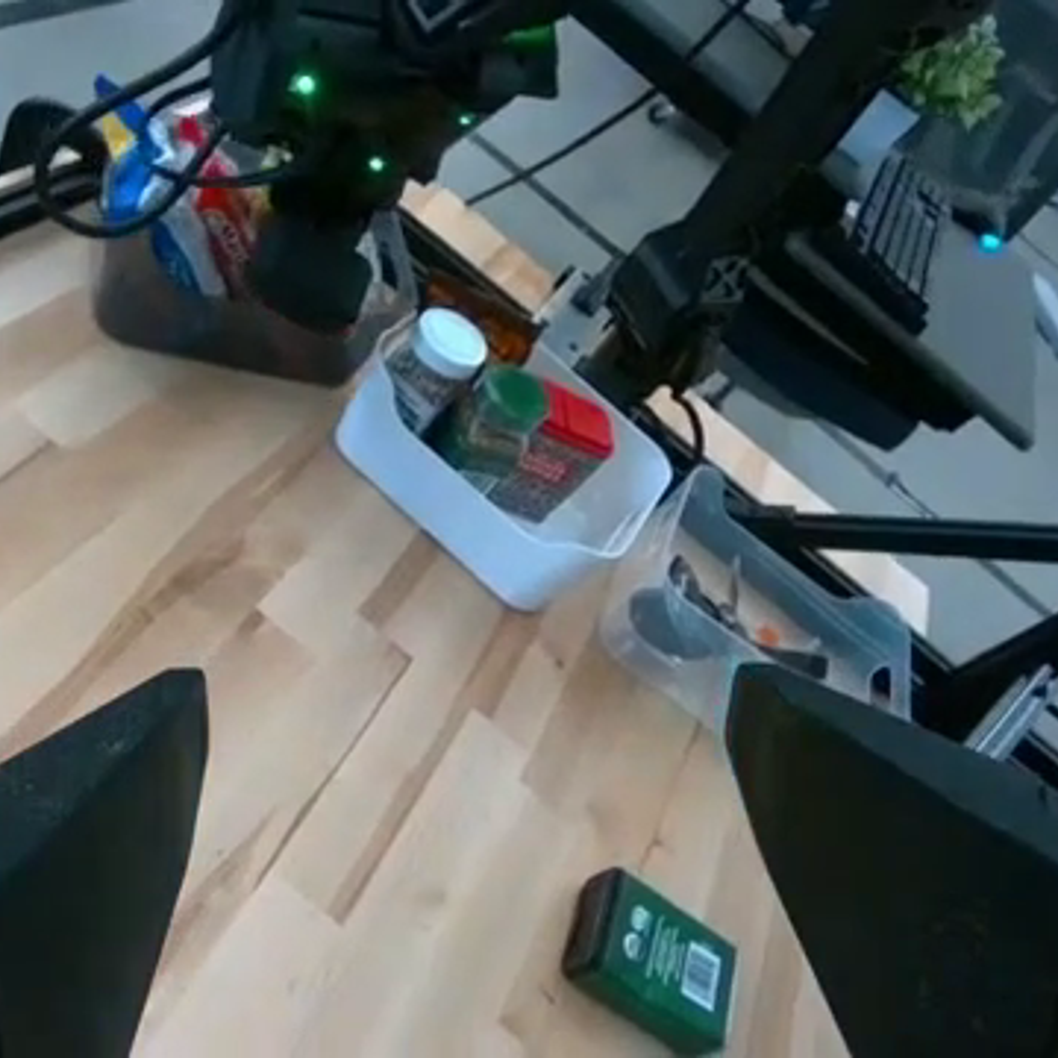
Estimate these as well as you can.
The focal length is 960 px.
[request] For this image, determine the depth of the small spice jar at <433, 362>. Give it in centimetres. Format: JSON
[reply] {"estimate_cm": 54.5}
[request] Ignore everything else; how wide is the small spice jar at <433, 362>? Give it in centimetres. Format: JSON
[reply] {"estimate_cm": 4.5}
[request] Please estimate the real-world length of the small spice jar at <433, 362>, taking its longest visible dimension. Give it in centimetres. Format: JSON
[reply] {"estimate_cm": 6.5}
